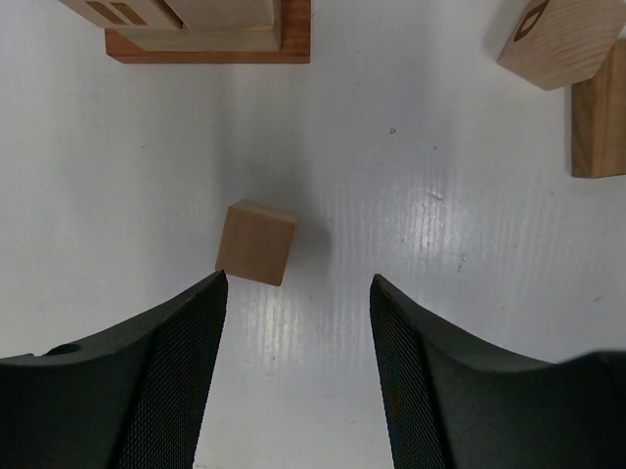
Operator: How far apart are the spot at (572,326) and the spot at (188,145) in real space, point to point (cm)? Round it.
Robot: 22 centimetres
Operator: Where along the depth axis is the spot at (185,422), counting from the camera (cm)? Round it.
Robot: 11 centimetres
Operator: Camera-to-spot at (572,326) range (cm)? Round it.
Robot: 20 centimetres
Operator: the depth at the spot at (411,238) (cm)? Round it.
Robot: 19 centimetres
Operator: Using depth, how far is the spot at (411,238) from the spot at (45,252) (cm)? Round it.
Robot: 19 centimetres
